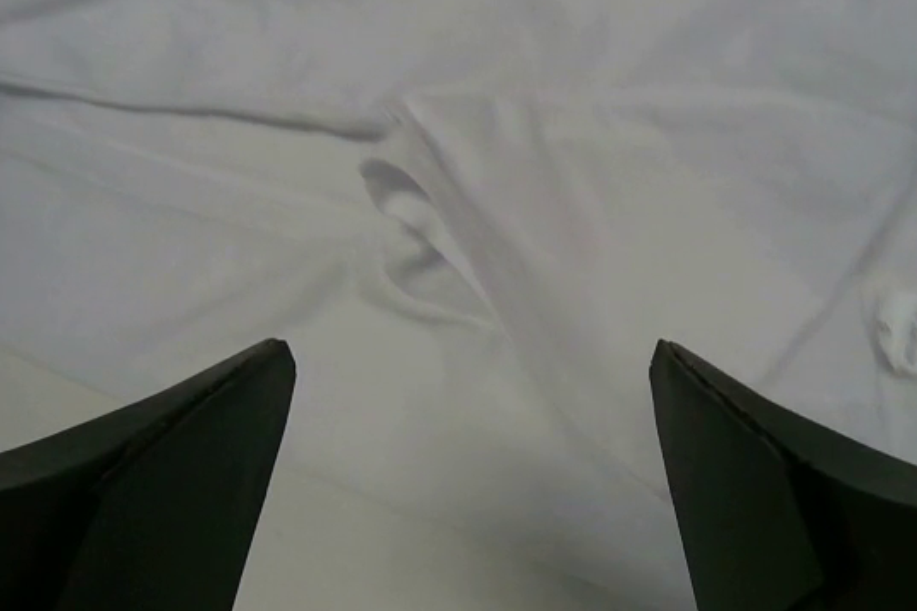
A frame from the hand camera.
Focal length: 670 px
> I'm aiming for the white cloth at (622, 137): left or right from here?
Right
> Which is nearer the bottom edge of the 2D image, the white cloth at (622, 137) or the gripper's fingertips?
The gripper's fingertips
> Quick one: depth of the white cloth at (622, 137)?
0.248 metres
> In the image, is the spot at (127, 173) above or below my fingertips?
Above
